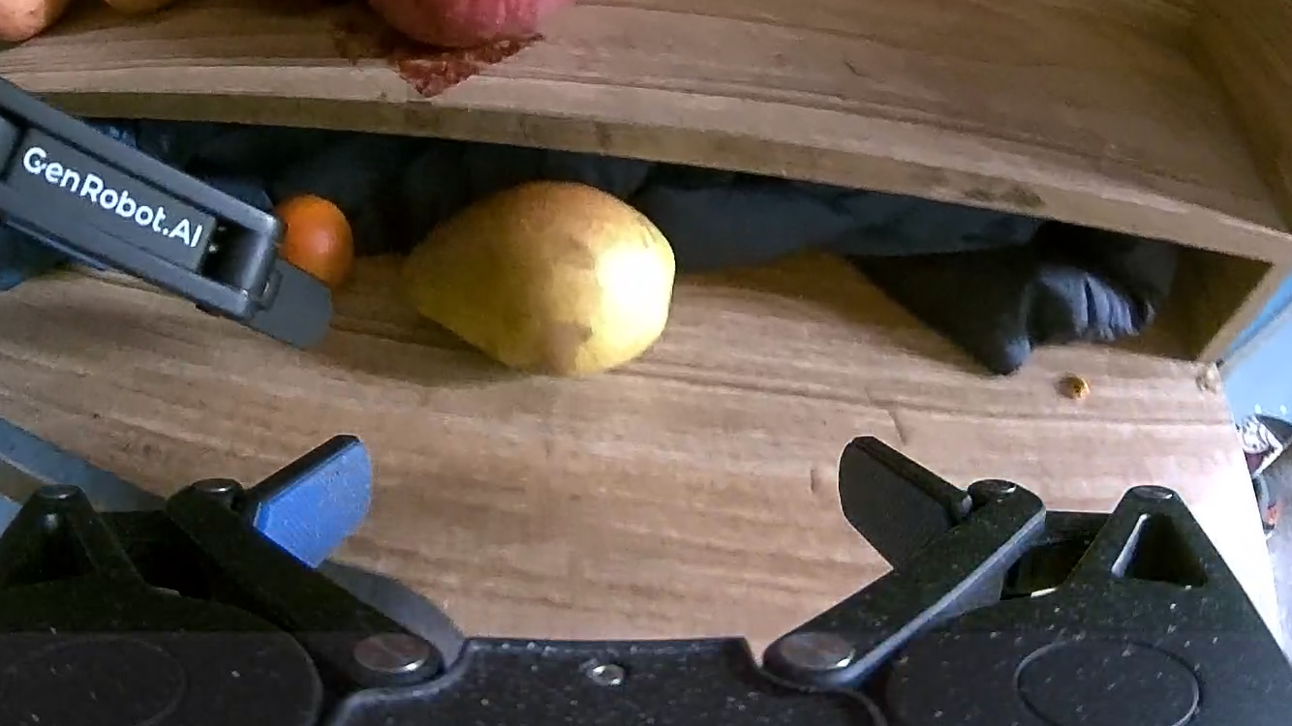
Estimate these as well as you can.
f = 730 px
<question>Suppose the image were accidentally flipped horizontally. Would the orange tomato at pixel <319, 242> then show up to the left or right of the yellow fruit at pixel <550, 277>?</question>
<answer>right</answer>
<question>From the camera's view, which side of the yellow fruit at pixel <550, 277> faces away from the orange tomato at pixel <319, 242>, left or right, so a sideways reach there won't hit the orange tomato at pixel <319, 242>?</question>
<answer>right</answer>
